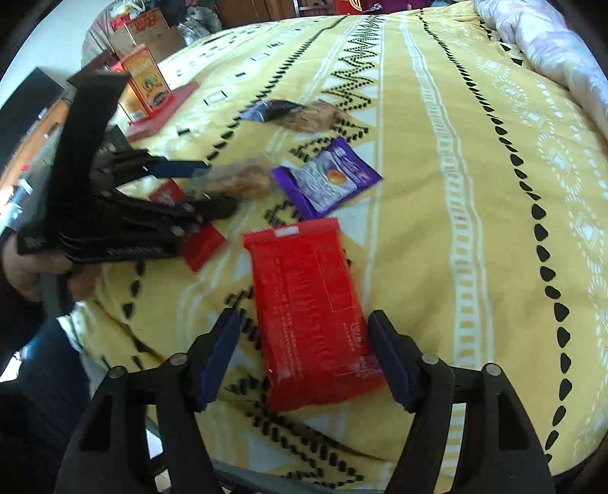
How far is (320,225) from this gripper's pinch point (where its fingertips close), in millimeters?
54

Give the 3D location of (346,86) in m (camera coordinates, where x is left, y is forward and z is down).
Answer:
(-0.060, 0.262, -0.234)

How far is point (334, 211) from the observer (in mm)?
162

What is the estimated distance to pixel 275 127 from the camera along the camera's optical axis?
23.1 centimetres

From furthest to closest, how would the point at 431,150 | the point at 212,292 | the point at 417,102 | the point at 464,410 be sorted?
1. the point at 417,102
2. the point at 431,150
3. the point at 212,292
4. the point at 464,410

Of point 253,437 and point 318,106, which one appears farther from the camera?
point 318,106

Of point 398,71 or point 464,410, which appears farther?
point 398,71

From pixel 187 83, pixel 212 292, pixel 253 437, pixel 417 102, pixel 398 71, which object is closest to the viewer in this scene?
pixel 253 437

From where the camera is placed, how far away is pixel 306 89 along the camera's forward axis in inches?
10.75

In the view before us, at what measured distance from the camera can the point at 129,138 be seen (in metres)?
0.314

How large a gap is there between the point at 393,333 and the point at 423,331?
3.6 cm

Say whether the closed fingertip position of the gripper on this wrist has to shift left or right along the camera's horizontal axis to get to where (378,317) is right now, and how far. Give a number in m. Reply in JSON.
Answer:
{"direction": "right", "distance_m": 0.033}

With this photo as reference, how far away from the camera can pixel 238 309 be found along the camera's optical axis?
0.438 feet

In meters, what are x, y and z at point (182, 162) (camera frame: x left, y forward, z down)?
(0.113, 0.185, -0.085)

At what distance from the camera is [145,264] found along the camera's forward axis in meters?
0.161

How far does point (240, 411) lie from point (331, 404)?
0.175 feet

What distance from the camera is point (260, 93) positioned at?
290 mm

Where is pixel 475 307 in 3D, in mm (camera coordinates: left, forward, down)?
(-103, 109, 33)

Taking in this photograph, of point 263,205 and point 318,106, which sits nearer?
point 263,205

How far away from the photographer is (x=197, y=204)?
0.150 m

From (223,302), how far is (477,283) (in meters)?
0.161

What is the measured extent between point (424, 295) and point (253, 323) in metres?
0.101

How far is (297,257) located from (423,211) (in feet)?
0.321

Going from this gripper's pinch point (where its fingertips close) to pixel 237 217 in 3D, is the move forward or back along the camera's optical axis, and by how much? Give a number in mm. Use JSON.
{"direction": "forward", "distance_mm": 46}

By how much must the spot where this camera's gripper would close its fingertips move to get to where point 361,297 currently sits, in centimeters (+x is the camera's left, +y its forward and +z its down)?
(-3.3, 0.0, -1.1)

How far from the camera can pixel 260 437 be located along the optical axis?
0.102 metres
